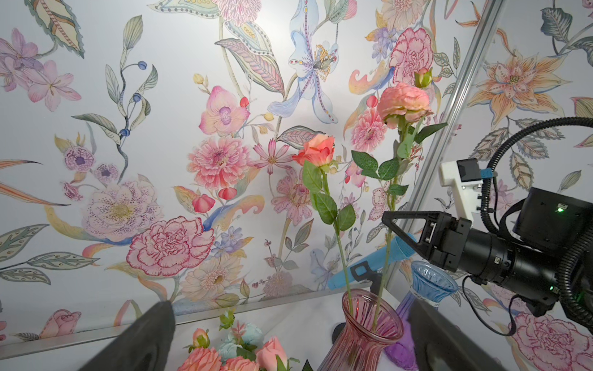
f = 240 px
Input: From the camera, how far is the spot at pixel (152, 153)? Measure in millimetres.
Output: The spot at pixel (152, 153) is at a depth of 423 mm.
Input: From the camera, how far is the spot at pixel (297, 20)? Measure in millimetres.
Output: The spot at pixel (297, 20) is at a depth of 469 mm.
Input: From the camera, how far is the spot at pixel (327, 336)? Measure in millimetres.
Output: The spot at pixel (327, 336) is at a depth of 607 mm.
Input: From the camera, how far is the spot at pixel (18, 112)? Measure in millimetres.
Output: The spot at pixel (18, 112) is at a depth of 325 mm.
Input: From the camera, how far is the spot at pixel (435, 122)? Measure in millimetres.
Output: The spot at pixel (435, 122) is at a depth of 805 mm.
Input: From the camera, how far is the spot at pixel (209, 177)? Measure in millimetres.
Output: The spot at pixel (209, 177) is at a depth of 488 mm.
